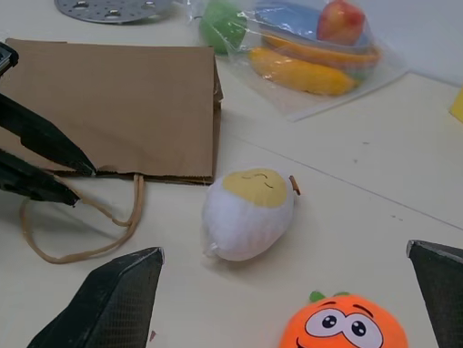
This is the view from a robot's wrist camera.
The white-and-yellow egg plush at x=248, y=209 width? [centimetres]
That'd be about 6.4 centimetres.
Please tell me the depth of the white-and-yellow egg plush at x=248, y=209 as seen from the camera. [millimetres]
241 millimetres.
